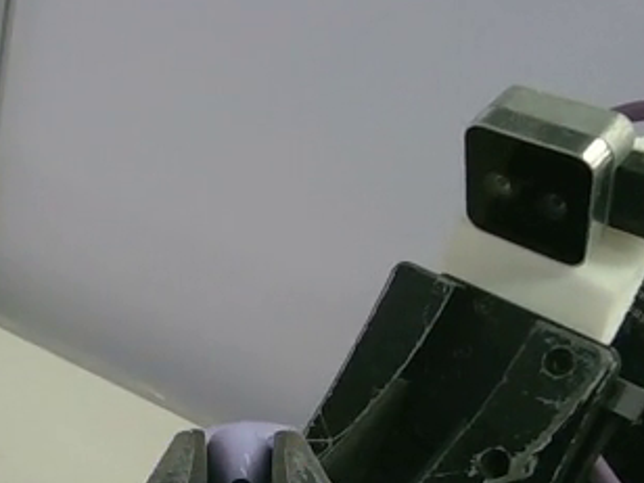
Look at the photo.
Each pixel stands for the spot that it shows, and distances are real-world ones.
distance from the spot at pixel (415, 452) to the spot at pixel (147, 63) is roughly 63.5 centimetres
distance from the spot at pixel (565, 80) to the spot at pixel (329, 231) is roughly 24.1 centimetres
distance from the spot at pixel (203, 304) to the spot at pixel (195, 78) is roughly 22.7 centimetres
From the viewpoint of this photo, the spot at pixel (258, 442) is 14.2 centimetres away.
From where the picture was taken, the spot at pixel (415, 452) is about 24.4 centimetres away.
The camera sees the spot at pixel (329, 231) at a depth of 78.7 centimetres.
